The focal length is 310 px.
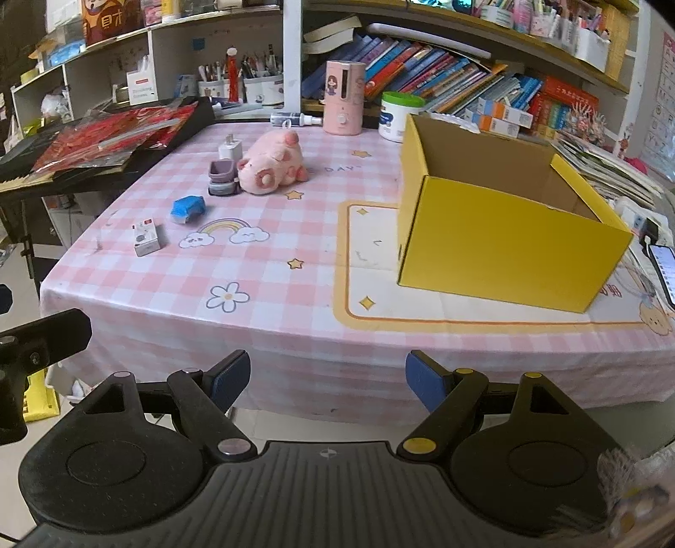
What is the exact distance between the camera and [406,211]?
31.2cm

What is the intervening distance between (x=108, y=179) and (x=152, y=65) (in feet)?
1.45

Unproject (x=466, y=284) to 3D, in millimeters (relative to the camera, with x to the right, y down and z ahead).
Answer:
(141, 4, 294)

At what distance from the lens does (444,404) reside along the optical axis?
7.4 centimetres

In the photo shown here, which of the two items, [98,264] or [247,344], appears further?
[98,264]

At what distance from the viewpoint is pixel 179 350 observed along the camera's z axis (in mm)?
298

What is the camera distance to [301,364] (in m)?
0.29

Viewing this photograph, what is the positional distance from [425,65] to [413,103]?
0.670 ft

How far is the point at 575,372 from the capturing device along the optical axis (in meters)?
0.27

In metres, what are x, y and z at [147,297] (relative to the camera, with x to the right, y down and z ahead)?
(-0.180, 0.018, 0.285)

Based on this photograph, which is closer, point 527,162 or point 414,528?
point 414,528

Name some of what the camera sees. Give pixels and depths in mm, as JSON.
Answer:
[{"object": "small white carton", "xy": [146, 239], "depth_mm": 329}, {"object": "blue wrapped block", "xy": [188, 209], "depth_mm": 361}, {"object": "open yellow cardboard box", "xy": [498, 236], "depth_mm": 248}, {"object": "small purple toy car", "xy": [222, 177], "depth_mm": 404}, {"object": "pink plush pig", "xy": [274, 167], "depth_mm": 408}]

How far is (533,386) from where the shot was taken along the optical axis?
7.4 centimetres

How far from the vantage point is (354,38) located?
621mm

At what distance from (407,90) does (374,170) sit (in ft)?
1.24

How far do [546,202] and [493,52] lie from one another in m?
0.57

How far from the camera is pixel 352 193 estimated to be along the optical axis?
1.460 feet

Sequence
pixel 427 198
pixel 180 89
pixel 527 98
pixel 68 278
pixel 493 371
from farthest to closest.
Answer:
pixel 180 89 > pixel 527 98 > pixel 68 278 > pixel 493 371 > pixel 427 198
